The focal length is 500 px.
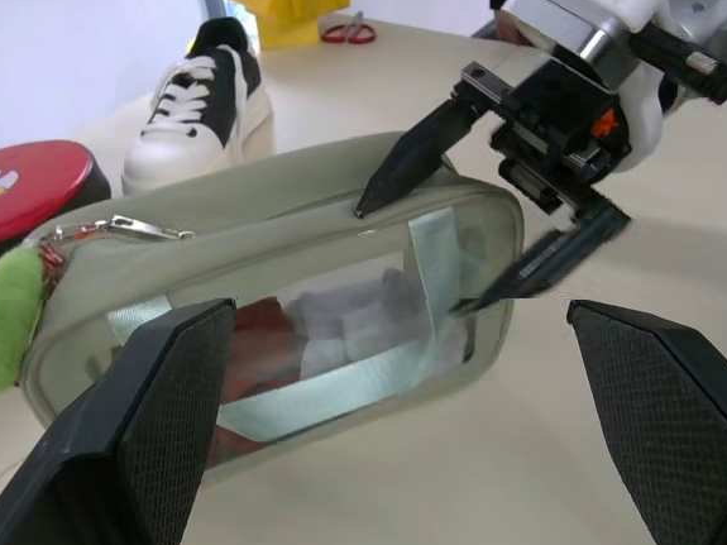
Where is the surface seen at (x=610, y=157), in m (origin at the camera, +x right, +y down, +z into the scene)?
(0.107, -0.050, 0.216)

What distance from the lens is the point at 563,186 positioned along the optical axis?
0.745 ft

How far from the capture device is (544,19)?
6.76 inches

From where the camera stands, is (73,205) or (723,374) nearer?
(723,374)

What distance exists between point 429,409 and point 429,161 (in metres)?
0.151

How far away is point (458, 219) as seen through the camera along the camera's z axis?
0.236m

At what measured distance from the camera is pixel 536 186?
242 mm

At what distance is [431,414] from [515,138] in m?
0.164

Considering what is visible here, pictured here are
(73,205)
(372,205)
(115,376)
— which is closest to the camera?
(115,376)

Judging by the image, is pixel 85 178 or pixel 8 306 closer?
pixel 8 306

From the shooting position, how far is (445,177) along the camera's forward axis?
243 mm

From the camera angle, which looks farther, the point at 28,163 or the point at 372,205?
the point at 28,163

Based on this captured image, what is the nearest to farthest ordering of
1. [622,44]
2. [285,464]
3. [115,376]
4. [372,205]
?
[115,376] → [622,44] → [372,205] → [285,464]

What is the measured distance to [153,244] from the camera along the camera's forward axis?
0.722 feet

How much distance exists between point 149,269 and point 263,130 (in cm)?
41.5

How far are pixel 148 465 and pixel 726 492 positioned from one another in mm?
72

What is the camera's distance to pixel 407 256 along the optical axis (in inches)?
9.31

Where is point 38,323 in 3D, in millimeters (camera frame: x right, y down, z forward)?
(-136, 21, 205)

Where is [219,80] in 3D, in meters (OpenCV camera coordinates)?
(-0.141, -0.188, 0.488)

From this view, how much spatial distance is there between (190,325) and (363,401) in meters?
0.214

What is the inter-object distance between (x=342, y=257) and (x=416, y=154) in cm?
5.8

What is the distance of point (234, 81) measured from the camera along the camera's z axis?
0.497m

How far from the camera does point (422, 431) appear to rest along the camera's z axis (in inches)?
11.41
